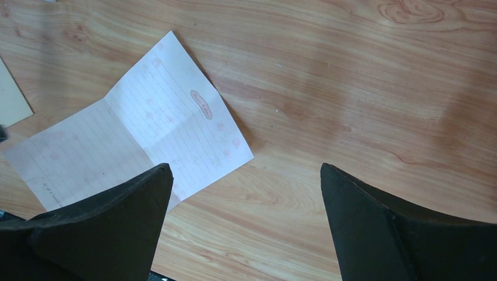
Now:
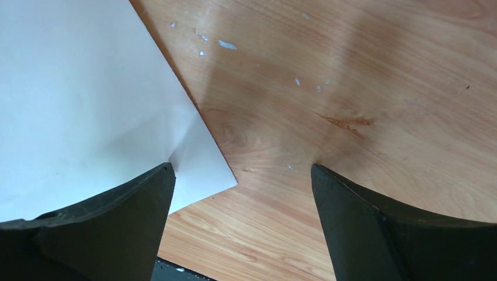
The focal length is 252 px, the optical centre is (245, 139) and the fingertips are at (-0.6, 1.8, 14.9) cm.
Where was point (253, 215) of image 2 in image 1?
[199, 220]
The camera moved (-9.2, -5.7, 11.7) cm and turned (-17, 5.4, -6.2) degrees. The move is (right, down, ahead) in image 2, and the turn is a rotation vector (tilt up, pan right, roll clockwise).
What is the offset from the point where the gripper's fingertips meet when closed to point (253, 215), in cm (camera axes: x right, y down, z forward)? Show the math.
In image 1: (199, 220)
Lens distortion: small
With the camera's turn undone = (199, 220) rotated by (17, -5.4, 6.2) degrees = (172, 137)
Parallax in x = 172 − 253 = -81 px
Pixels from centre = 172 − 245 = -73 px
Depth = (focal length × move right − pixels from centre × move ahead) / parallax = (252 × (-9.2) − (-73) × 11.7) / (-81) = (-2318.4 − (-854.1)) / (-81) = -1464.3 / (-81) = 18.1 cm
Right of the camera = (x − centre x) × depth / focal length = (253 − 245) × 18.1 / 252 = 0.6 cm
Down from the camera = (y − centre y) × depth / focal length = (215 − 139) × 18.1 / 252 = 5.5 cm
From the fingertips = (right, down, depth) − fingertips = (0.6, 5.5, 18.1) − (-0.6, 1.8, 14.9) = (1.2, 3.7, 3.2) cm
If I closed now, would that point be between the fingertips? no
